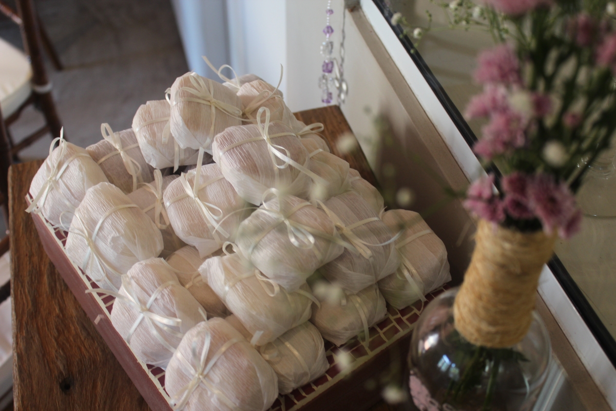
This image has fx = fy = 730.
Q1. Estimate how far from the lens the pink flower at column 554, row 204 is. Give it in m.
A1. 0.298 m.

